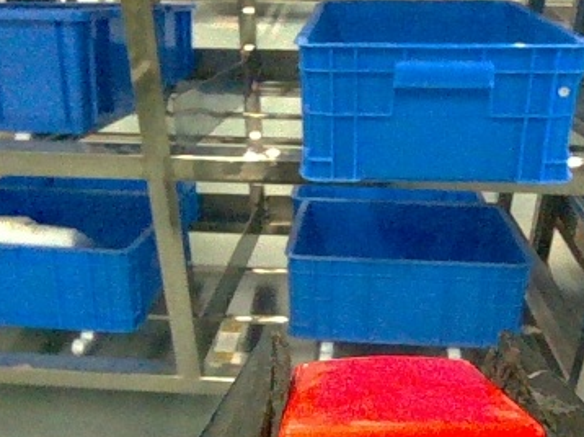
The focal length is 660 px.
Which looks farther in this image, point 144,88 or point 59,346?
point 59,346

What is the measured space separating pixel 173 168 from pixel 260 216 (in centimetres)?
84.7

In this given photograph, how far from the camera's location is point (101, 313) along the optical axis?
3.937 ft

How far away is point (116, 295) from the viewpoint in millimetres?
1181

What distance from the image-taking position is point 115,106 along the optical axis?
1.03 meters

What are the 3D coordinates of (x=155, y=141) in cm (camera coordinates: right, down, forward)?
(-18.0, -10.2, 87.9)

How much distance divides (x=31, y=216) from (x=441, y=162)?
3.429 ft

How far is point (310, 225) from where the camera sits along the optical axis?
136.2cm

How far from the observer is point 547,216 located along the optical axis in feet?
5.35

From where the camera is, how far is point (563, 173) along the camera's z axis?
737 millimetres

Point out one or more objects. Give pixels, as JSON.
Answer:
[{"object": "shelf", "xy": [134, 82]}]

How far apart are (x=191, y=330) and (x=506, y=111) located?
0.60m

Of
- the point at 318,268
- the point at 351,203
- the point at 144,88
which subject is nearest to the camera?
the point at 144,88

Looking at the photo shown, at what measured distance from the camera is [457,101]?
2.322 feet

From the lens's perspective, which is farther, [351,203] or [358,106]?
[351,203]

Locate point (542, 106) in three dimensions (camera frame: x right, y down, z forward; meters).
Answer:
(0.274, -0.122, 0.704)

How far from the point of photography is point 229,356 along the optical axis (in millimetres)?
1452

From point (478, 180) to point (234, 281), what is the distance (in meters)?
0.83
